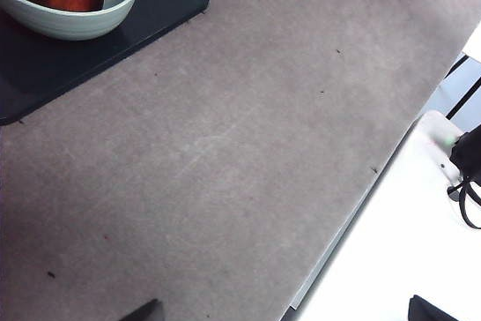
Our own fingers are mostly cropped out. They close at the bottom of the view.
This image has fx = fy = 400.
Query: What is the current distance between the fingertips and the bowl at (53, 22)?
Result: 11.9 in
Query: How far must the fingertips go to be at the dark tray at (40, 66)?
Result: 12.5 in
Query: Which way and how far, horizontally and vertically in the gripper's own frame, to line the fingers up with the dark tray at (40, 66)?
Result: left 7.9 in and up 2.7 in
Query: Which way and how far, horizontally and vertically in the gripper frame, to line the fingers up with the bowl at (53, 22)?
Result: left 6.9 in and up 3.9 in
